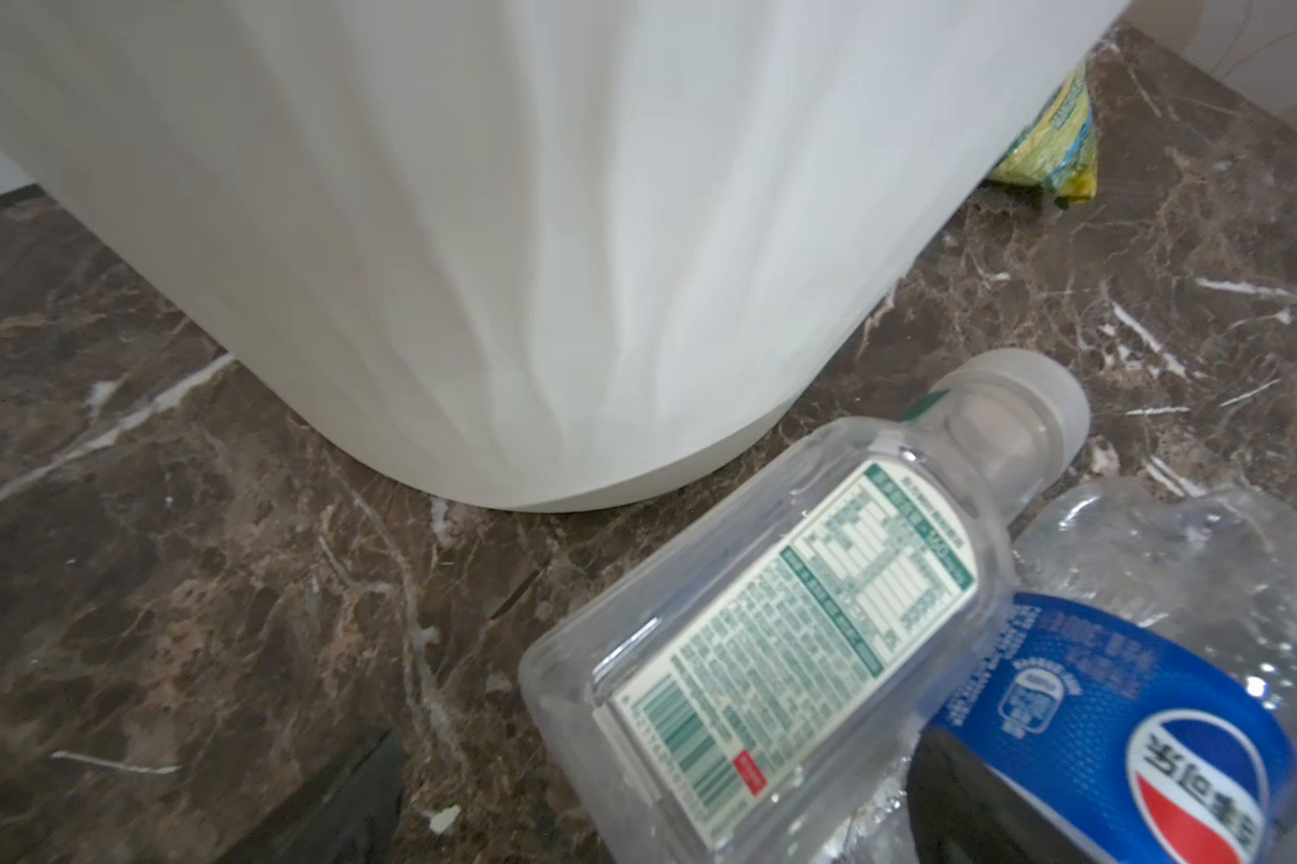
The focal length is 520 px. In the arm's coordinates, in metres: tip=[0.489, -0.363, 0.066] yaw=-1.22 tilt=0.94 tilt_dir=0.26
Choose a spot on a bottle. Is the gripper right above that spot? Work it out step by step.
Bottle: at (731, 694)
Going straight down, the gripper lands at: (651, 760)
Error right in the picture ≈ 0.012 m
Error up in the picture ≈ 0.009 m
Picture right, in the arm's axes = (cos(yaw), sin(yaw)) = (cos(-1.22), sin(-1.22)) = (0.344, -0.939)
Picture up, in the arm's axes = (-sin(yaw), cos(yaw)) = (0.939, 0.344)
Move = error right × picture right + error up × picture up = 0.012 × (0.344, -0.939) + 0.009 × (0.939, 0.344) = (0.013, -0.008) m
Target = tip + move = (0.489, -0.363) + (0.013, -0.008) = (0.502, -0.371) m
Distance to move = √(0.013² + (-0.008)²) = 0.015 m
Lined up (within 0.02 m)? 0.015 < 0.02, so yes
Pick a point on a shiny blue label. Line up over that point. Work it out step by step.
Shiny blue label: at (1110, 723)
Going straight down, the gripper lands at: (651, 760)
Error right in the picture ≈ 0.089 m
Error up in the picture ≈ 0.005 m
Picture right, in the arm's axes = (cos(yaw), sin(yaw)) = (cos(-1.22), sin(-1.22)) = (0.344, -0.939)
Picture up, in the arm's axes = (-sin(yaw), cos(yaw)) = (0.939, 0.344)
Move = error right × picture right + error up × picture up = 0.089 × (0.344, -0.939) + 0.005 × (0.939, 0.344) = (0.035, -0.082) m
Target = tip + move = (0.489, -0.363) + (0.035, -0.082) = (0.524, -0.445) m
Distance to move = √(0.035² + (-0.082)²) = 0.089 m
Lined up to begin with (within 0.02 m)? 0.089 ≥ 0.02, so no
